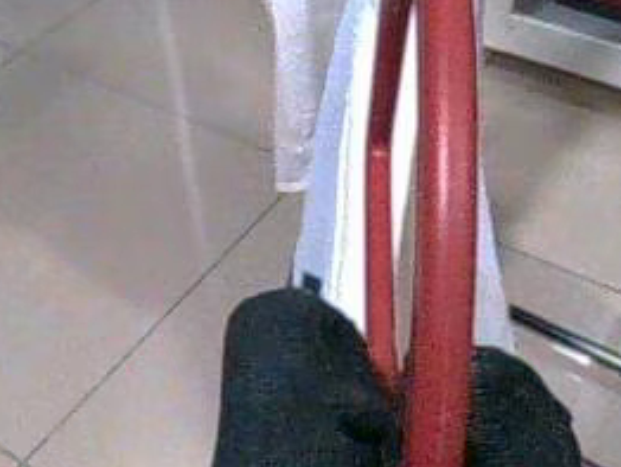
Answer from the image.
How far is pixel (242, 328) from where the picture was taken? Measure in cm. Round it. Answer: 10cm, roughly.
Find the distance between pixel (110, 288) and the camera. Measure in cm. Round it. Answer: Close to 113cm.
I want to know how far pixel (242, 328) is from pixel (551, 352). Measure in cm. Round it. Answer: They're about 101cm apart.
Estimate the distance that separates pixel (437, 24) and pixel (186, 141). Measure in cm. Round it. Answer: Straight line: 127cm.
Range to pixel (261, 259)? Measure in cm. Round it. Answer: I'd say 116cm.
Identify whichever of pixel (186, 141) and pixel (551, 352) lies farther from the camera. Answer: Pixel (186, 141), it's more distant.
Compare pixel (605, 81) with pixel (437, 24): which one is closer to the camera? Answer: Pixel (437, 24) is closer to the camera.
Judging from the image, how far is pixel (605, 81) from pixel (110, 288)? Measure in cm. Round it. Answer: I'd say 71cm.
